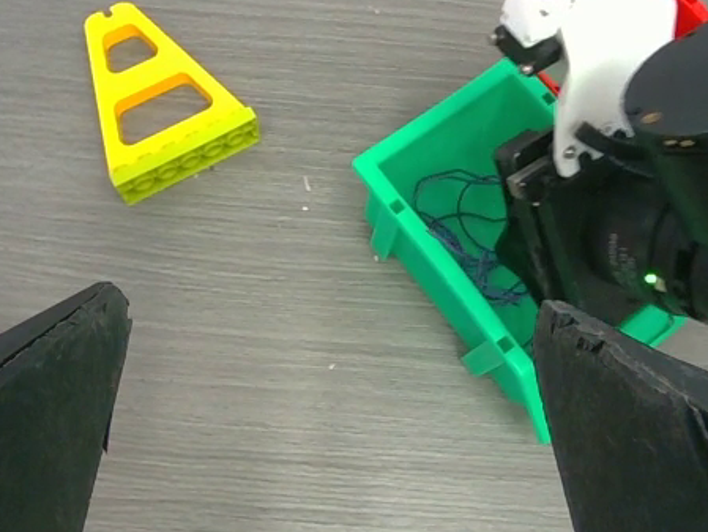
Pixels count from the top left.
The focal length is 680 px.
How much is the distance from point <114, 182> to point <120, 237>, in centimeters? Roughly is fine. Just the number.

4

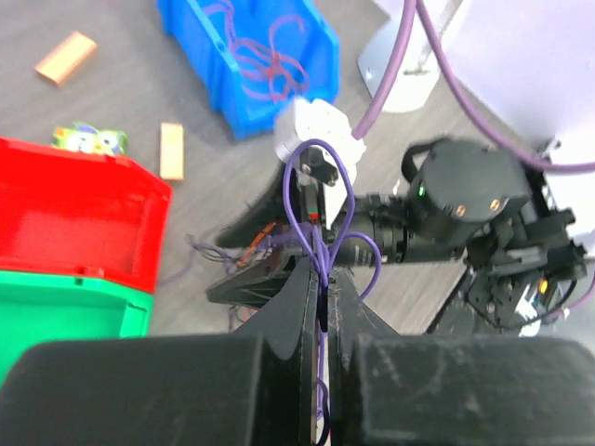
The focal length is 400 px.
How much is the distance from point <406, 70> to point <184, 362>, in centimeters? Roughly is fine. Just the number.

62

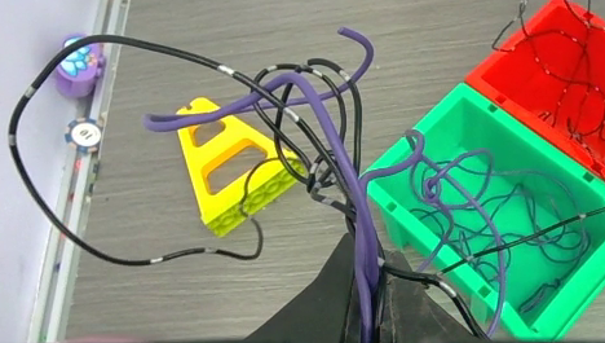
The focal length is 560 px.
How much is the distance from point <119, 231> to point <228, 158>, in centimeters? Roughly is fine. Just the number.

12

